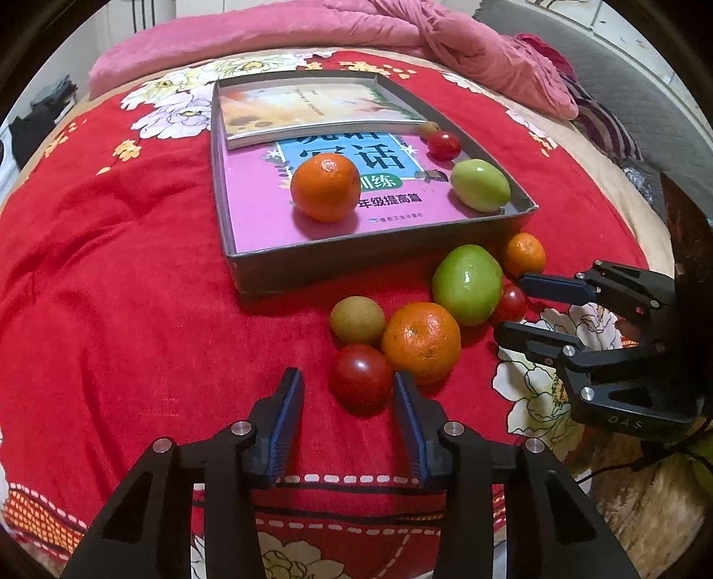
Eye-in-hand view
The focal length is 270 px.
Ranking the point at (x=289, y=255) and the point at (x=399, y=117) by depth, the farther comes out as the point at (x=399, y=117).
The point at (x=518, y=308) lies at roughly 15.4 cm from the camera.
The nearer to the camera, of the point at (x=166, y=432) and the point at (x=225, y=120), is the point at (x=166, y=432).
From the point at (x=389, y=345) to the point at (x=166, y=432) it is 11.8 cm.
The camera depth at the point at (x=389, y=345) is 12.8 cm.
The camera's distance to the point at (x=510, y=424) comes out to 13.3 cm.
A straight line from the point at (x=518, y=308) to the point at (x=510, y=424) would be 7.3 cm long.
